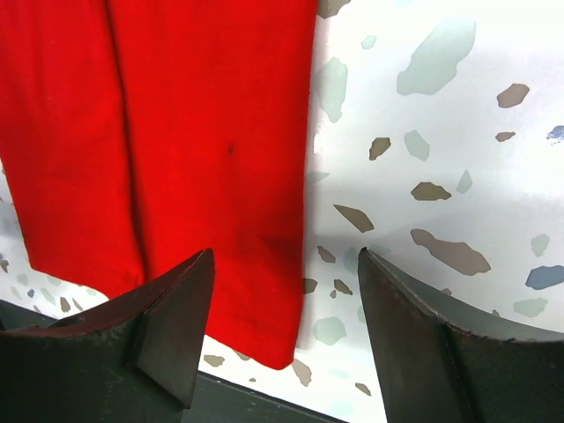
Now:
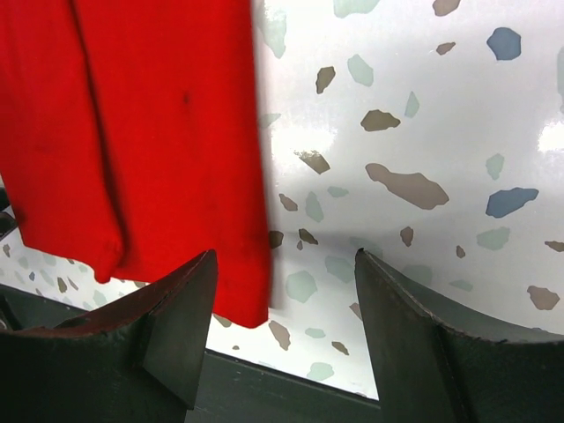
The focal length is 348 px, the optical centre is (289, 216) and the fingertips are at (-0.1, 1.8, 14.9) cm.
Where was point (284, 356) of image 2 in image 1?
[304, 392]
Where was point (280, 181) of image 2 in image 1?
[321, 234]
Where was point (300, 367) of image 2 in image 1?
[320, 403]
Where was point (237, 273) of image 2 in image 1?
[268, 317]
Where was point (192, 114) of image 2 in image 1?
[236, 163]
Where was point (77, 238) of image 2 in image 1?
[91, 265]
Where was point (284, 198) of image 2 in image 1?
[322, 250]
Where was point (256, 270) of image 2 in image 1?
[288, 313]
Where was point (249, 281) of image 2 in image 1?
[280, 325]
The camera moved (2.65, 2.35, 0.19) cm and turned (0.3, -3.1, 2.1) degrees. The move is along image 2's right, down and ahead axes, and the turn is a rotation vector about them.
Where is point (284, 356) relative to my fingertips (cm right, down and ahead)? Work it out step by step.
Match in image 1: (304, 392)
Lens distortion: small
With the camera's turn undone = (304, 392) rotated by (-0.3, 3.1, -2.1) degrees = (330, 394)
Shift in x = 330 - 284 = 46 px
Pixels from centre = 330 - 289 = 41 px
Depth = (focal length * move right - pixels from centre * move ahead) / shift = (348 * 2.65 - 41 * 0.19) / 46 = (922.2 - 7.79) / 46 = 914.41 / 46 = 19.9 cm
Right of the camera = (x - centre x) * depth / focal length = (284 - 289) * 19.9 / 348 = -0.3 cm
Down from the camera = (y - centre y) * depth / focal length = (356 - 216) * 19.9 / 348 = 8.0 cm
Offset = (right, down, depth) - fingertips = (-0.3, 8.0, 19.9) - (-0.1, 1.8, 14.9) = (-0.2, 6.2, 5.0) cm
Is that point where the fingertips would close? no
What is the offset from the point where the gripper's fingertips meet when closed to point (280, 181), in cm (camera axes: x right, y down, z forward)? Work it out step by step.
Match in image 1: (321, 234)
Lens distortion: small
With the camera's turn undone = (321, 234) rotated by (-0.3, 3.1, -2.1) degrees = (341, 234)
Shift in x = 341 - 280 = 61 px
Pixels from centre = 341 - 289 = 52 px
Depth = (focal length * move right - pixels from centre * move ahead) / shift = (348 * 2.65 - 52 * 0.19) / 61 = (922.2 - 9.88) / 61 = 912.32 / 61 = 15.0 cm
Right of the camera = (x - centre x) * depth / focal length = (280 - 289) * 15.0 / 348 = -0.4 cm
Down from the camera = (y - centre y) * depth / focal length = (181 - 216) * 15.0 / 348 = -1.5 cm
Offset = (right, down, depth) - fingertips = (-0.4, -1.5, 15.0) - (-0.1, 1.8, 14.9) = (-0.3, -3.3, 0.1) cm
Is that point where the fingertips would close? no
